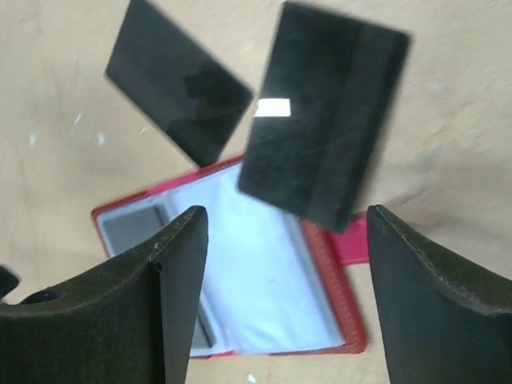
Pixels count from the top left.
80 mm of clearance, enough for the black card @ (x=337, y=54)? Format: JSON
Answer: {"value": true}
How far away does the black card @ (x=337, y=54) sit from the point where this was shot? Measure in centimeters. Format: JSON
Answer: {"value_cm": 17.2}
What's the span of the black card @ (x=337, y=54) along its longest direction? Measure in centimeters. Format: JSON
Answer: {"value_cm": 8.5}
